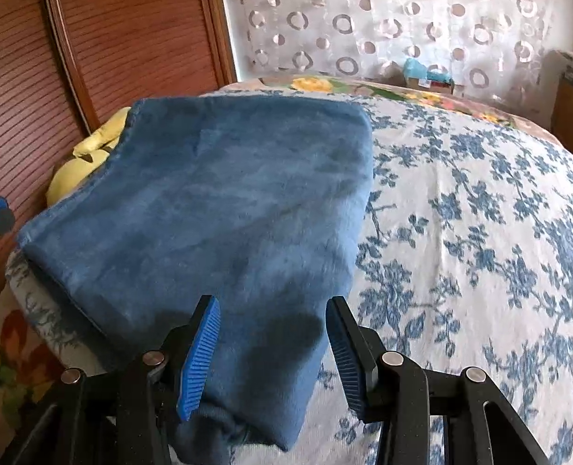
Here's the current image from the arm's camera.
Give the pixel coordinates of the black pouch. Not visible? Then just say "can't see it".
can't see it

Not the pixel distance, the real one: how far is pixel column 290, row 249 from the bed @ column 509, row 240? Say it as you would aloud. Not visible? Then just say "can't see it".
Seventeen centimetres

